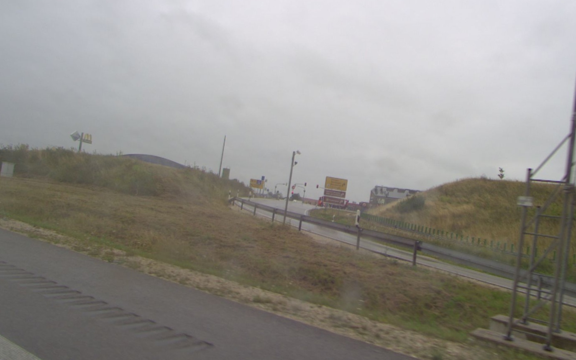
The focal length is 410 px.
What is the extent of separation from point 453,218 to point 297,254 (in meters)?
50.1

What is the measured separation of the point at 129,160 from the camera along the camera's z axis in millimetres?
43249

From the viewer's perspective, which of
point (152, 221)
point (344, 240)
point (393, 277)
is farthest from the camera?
point (344, 240)

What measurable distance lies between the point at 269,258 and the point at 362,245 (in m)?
7.35

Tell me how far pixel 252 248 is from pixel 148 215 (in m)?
5.38

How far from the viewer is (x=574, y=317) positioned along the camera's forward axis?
25.3 ft

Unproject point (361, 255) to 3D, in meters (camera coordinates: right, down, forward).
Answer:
(2.42, 2.39, 13.29)

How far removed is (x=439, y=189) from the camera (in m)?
76.2

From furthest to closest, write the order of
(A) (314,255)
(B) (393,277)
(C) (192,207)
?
(C) (192,207)
(A) (314,255)
(B) (393,277)

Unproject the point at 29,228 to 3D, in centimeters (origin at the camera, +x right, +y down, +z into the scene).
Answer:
(-627, 116, 1048)

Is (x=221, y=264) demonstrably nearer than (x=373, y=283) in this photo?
No

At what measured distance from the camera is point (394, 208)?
67.4 metres

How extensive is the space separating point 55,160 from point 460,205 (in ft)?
180

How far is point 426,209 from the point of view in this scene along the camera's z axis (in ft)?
204

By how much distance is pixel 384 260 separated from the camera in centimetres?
1305

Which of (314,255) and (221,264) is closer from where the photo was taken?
(221,264)

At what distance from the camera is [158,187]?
102ft

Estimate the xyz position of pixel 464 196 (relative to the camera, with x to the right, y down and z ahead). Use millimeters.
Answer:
(28696, 2612, 65372)

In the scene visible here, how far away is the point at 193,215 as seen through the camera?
18.6m

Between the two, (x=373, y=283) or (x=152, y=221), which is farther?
(x=152, y=221)

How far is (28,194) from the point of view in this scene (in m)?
19.3

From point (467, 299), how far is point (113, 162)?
40632 mm

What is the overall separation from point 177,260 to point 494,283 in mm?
8587
